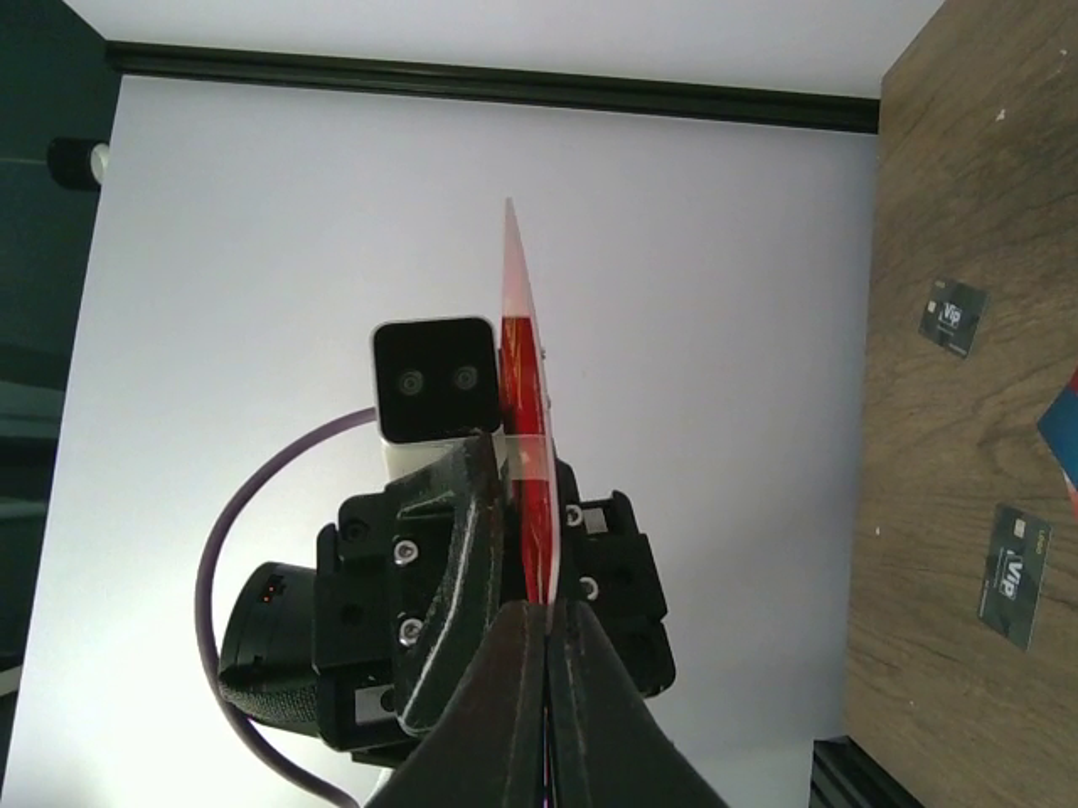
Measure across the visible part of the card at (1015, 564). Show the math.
Real size ~ 8.5 cm
Opposite edges: (1002, 633), (1025, 512)
Size in the image = sqrt((1025 - 1002)**2 + (633 - 512)**2) = 123 px
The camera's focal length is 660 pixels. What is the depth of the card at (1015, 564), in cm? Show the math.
Distance = focal length * real size / size in the image = 660 * 8.5 / 123 = 45.6 cm
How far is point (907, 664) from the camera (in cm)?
55.6
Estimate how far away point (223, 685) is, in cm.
25.3
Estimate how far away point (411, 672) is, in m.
0.16
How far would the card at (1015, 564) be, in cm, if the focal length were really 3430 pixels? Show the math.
Distance = focal length * real size / size in the image = 3430 * 8.5 / 123 = 237.0 cm
